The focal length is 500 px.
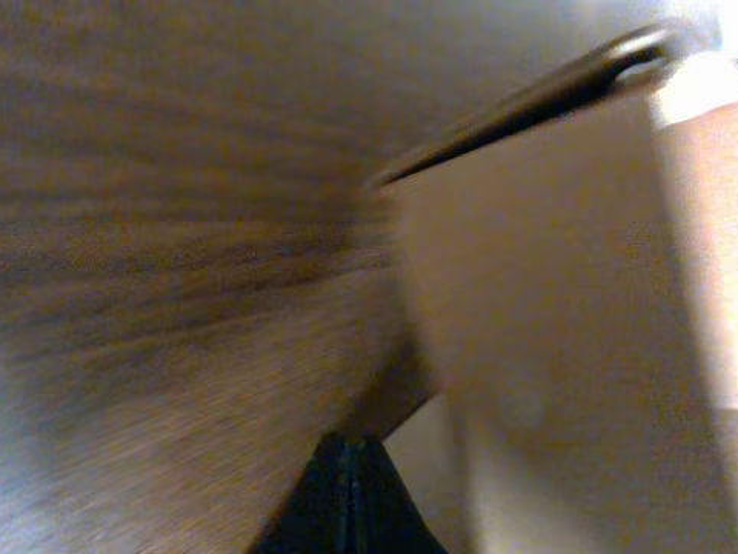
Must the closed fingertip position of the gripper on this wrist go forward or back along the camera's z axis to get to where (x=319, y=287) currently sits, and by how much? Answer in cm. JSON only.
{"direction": "forward", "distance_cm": 3.4}

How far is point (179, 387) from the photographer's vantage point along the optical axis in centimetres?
10.1

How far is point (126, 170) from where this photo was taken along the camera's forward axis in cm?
7.7

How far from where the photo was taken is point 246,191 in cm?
9.9

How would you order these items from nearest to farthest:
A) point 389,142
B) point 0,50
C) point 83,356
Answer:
1. point 0,50
2. point 83,356
3. point 389,142

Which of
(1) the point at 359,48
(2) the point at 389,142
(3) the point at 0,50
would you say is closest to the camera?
(3) the point at 0,50

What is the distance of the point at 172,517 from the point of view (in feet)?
0.37

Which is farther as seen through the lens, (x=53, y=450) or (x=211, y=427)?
(x=211, y=427)

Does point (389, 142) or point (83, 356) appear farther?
point (389, 142)

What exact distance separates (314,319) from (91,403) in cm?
5.9

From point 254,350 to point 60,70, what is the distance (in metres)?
0.07

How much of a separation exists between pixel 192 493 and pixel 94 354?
50 millimetres

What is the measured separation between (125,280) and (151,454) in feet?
0.13

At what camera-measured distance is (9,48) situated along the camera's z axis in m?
0.06

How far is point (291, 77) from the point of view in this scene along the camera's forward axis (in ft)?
0.32

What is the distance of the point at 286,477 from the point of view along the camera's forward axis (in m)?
0.15

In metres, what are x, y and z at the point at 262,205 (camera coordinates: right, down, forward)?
(-0.022, -0.015, 0.103)

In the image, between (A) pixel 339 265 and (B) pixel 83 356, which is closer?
(B) pixel 83 356

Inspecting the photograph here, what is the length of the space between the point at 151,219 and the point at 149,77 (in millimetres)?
23

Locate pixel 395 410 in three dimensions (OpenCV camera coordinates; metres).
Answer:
(0.010, 0.053, 0.198)

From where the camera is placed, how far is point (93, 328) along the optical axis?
82 mm

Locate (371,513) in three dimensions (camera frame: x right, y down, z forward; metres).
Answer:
(0.000, 0.030, 0.063)

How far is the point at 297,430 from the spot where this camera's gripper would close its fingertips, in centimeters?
5.3

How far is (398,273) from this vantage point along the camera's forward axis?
0.16m

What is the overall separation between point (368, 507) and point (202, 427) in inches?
2.36

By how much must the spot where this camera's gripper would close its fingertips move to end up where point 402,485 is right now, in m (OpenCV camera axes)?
(0.008, -0.004, -0.024)

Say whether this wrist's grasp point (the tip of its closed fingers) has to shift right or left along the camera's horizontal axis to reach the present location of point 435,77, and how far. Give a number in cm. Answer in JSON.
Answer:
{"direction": "right", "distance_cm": 2.2}
